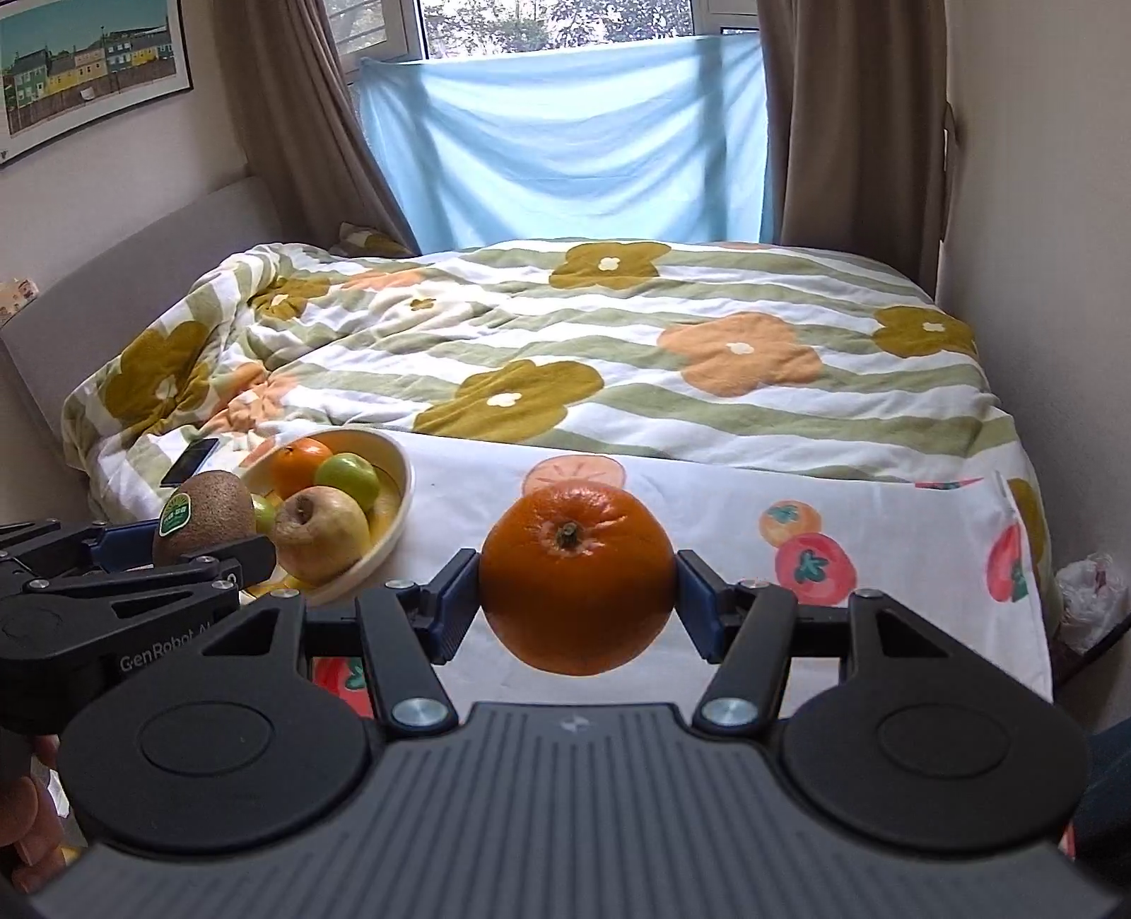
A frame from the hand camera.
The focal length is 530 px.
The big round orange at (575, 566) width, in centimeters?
4.8 centimeters

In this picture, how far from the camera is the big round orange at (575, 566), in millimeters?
117 millimeters

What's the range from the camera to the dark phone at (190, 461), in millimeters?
819 millimeters

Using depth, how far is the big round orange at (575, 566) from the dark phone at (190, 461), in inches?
40.0 inches

